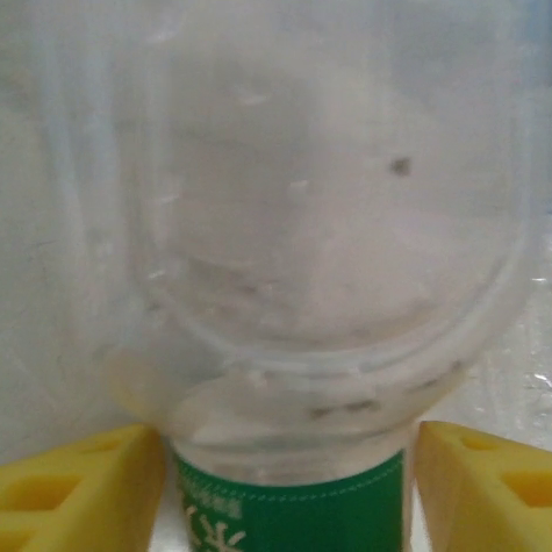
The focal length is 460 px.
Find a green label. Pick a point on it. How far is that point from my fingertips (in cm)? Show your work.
Where the fingertips would meet: at (287, 447), depth ≈ 9.3 cm
Green label: at (351, 514), depth ≈ 7.0 cm
Forward = object depth − fingertip depth = 7.0 − 9.3 = -2.3 cm
Right of the fingertips ≈ 1.0 cm
Down from the fingertips ≈ 0.2 cm
Straight-line distance = √(forward² + right² + down²) = √((-2.3)² + 1.0² + 0.2²) = 2.5 cm
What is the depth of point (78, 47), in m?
0.09
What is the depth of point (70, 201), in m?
0.09
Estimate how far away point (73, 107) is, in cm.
8.8
